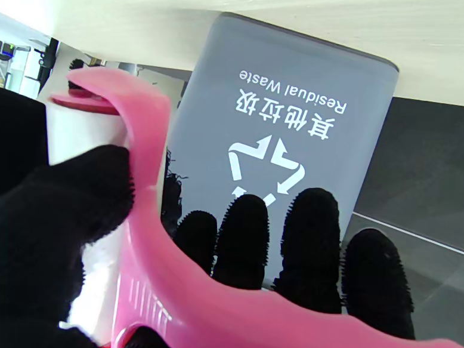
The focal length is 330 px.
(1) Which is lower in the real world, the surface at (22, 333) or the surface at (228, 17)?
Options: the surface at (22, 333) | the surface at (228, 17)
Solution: the surface at (228, 17)
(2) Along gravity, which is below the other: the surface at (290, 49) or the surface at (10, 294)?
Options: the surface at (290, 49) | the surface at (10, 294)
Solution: the surface at (290, 49)
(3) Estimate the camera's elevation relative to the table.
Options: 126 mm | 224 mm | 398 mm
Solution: 126 mm
